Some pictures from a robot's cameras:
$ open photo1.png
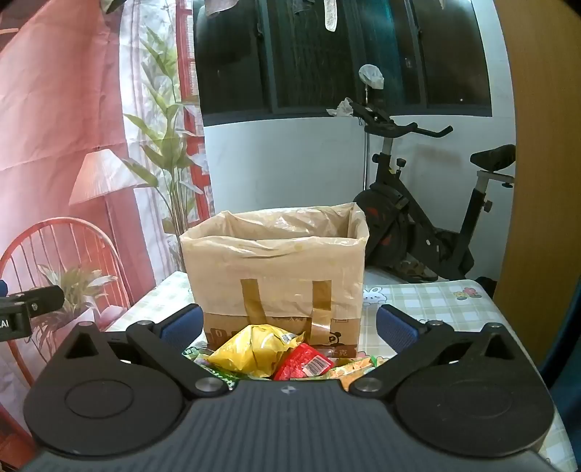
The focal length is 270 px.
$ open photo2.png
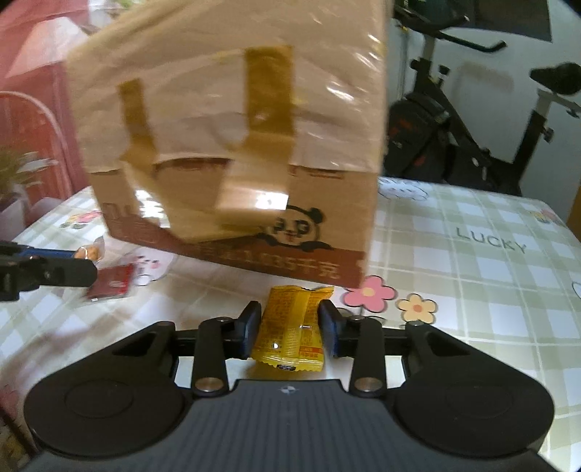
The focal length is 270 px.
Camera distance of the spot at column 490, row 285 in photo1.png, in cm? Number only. 114.2
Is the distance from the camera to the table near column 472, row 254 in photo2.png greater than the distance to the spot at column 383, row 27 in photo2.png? yes
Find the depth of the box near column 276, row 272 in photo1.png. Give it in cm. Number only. 39.1
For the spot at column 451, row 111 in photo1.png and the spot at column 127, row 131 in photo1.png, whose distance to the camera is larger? spot at column 451, row 111 in photo1.png
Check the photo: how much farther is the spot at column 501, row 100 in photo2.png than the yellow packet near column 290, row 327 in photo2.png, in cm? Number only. 67.0
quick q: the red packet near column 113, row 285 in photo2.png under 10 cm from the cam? no
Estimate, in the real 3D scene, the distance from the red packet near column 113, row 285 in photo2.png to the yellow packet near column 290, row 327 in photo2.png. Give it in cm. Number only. 17.7
